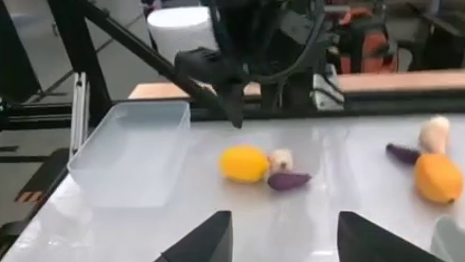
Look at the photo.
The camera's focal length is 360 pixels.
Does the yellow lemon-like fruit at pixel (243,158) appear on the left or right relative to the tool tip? left
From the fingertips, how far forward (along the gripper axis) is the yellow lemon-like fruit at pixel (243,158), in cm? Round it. 37
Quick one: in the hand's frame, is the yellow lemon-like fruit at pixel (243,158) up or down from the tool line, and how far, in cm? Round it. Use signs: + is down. 11
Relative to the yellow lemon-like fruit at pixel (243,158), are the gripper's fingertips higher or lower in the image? lower
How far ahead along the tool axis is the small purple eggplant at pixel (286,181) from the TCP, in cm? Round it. 35
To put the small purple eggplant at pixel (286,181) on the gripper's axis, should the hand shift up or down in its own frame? down
